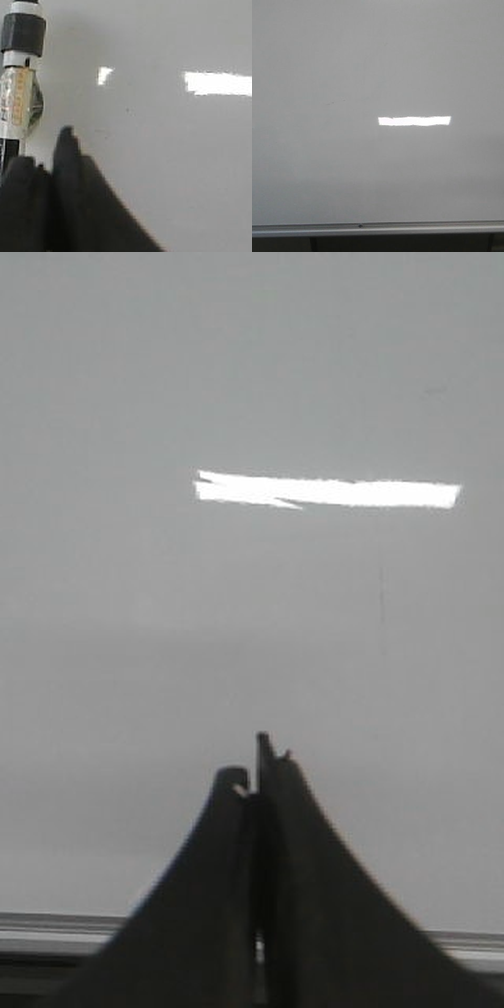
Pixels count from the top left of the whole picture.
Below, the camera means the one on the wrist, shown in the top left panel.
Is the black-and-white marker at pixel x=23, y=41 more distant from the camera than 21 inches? No.
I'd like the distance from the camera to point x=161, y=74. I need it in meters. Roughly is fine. About 0.37 meters.
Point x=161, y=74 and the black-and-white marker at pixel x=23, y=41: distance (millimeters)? About 86 millimeters.
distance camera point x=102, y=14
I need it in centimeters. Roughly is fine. About 36 centimeters.
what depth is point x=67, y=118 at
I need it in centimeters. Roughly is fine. About 36 centimeters.
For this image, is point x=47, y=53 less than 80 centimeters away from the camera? Yes.
